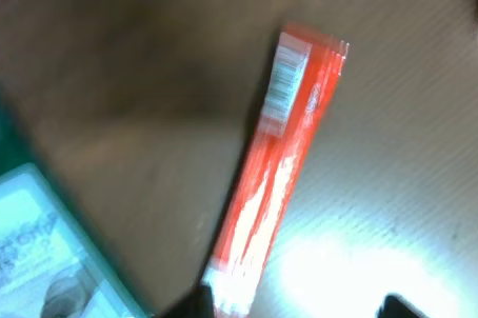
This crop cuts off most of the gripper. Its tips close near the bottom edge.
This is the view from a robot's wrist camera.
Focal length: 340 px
- What planar nudge makes the fingers point straight at the red stick packet near x=310, y=59?
- 0.4 inches to the right and 2.2 inches up.
- Along the approach direction, how far must the gripper still advance to reach the red stick packet near x=310, y=59?
- 4.0 inches.
